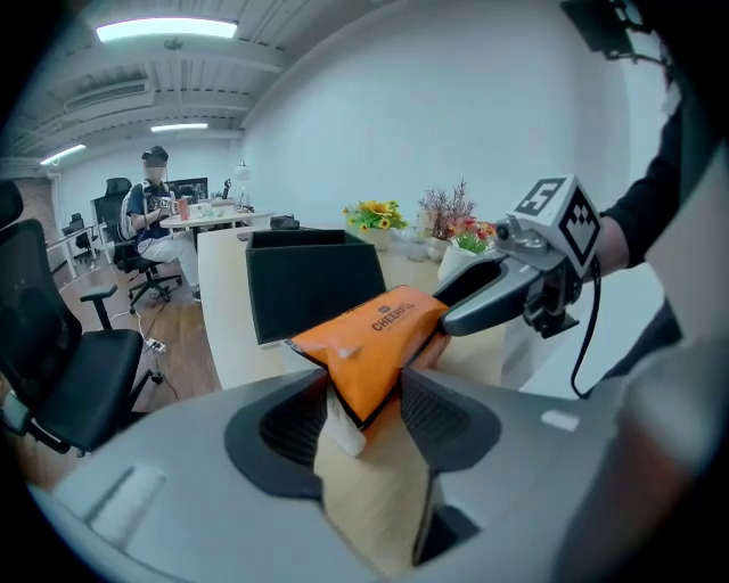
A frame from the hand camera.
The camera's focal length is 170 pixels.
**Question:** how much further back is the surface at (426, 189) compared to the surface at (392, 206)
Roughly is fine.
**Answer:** I'd say 35 cm.

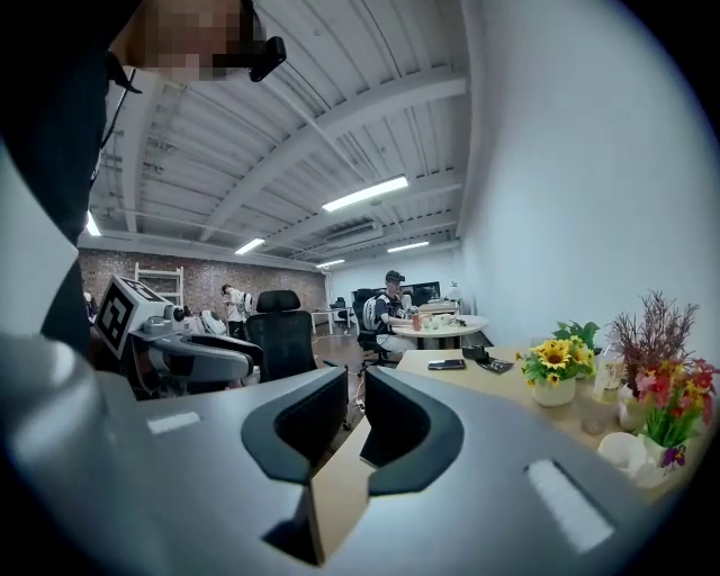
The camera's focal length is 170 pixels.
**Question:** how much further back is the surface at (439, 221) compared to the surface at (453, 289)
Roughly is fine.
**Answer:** I'd say 260 cm.

